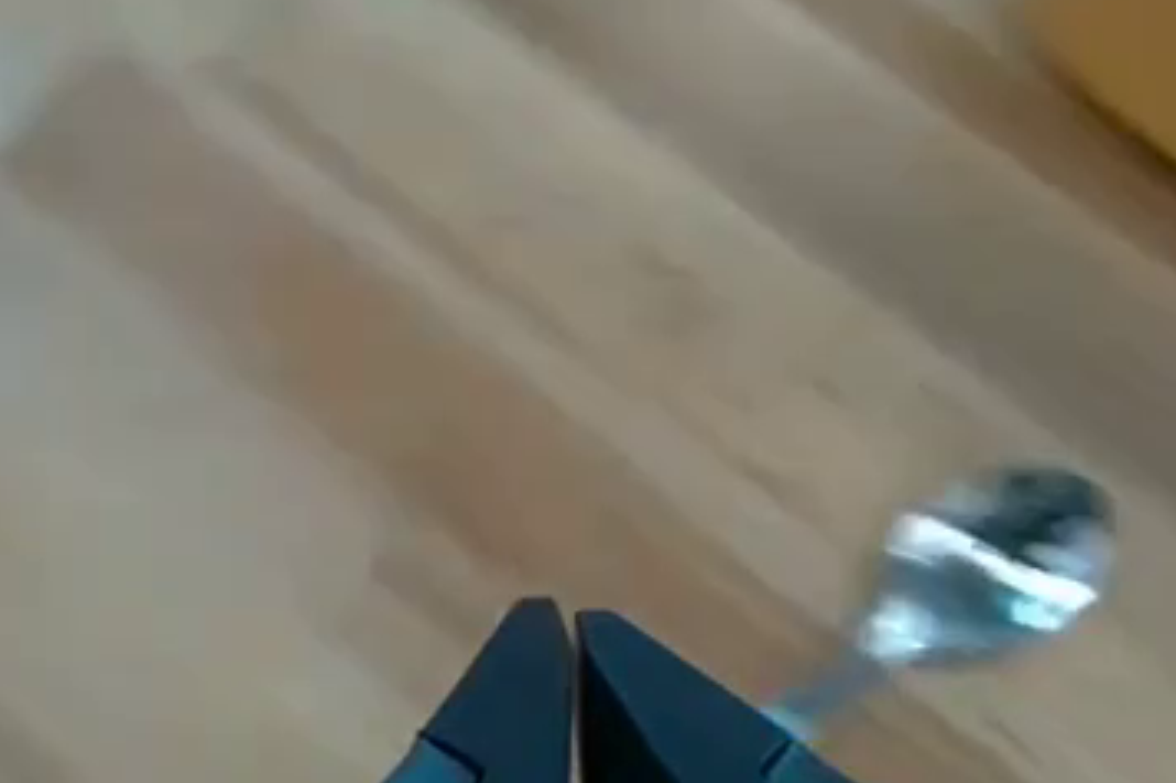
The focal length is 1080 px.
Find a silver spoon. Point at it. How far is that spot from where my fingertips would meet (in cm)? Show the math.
Where the fingertips would meet: pixel (594, 646), depth ≈ 10.9 cm
Silver spoon: pixel (992, 559), depth ≈ 20.3 cm
Forward = object depth - fingertip depth = 20.3 - 10.9 = 9.4 cm
Right of the fingertips ≈ 8.5 cm
Down from the fingertips ≈ 0.0 cm
Total distance = √(forward² + right² + down²) = √(9.4² + 8.5² + 0.0²) = 12.7 cm
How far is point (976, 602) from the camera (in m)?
0.201
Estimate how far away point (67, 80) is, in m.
0.229
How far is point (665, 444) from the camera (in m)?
0.210
